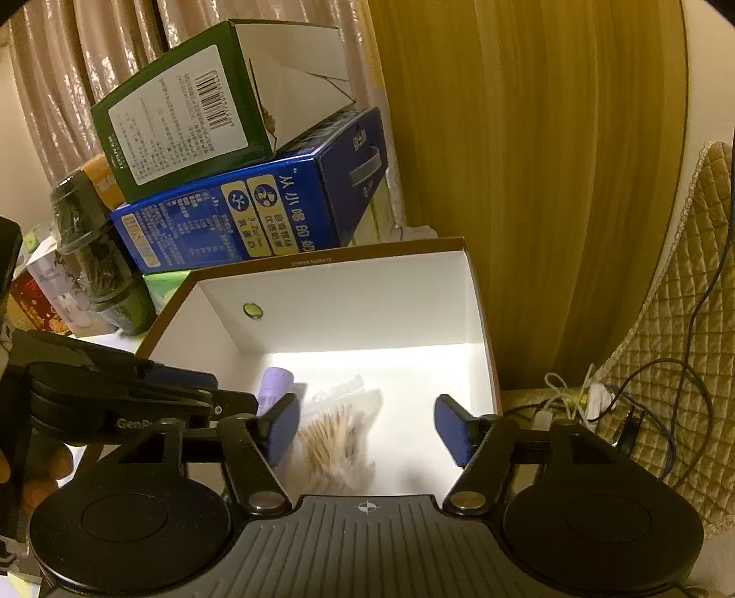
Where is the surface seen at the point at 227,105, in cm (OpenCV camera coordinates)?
(-10.7, -16.5, 21.4)

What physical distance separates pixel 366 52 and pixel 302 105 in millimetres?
157

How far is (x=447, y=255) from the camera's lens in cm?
25.1

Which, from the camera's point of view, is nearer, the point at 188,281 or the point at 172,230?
the point at 188,281

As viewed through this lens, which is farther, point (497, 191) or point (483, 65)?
point (497, 191)

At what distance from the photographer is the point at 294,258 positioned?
0.888 ft

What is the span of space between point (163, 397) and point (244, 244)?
0.203 meters

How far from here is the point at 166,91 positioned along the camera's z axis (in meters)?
0.206

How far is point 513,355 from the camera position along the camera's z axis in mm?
684

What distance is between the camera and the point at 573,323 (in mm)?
617

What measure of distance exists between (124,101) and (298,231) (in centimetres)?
22.4

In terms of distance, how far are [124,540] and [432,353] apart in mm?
298

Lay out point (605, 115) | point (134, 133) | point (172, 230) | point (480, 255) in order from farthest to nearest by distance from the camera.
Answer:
point (480, 255) > point (605, 115) > point (172, 230) > point (134, 133)

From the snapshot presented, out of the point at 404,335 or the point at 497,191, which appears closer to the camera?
the point at 404,335

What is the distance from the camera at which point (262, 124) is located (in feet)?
0.740

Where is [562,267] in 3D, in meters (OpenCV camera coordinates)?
(0.345, -0.089, 0.531)

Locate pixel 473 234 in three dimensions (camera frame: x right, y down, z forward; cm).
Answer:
(16.7, -12.9, 50.4)

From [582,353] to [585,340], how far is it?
0.154 ft

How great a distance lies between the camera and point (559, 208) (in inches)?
18.00

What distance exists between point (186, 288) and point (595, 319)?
723 mm

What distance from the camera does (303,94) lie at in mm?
283

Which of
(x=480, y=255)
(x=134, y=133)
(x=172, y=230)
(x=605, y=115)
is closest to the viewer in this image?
(x=134, y=133)

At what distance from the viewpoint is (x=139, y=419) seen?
110 mm
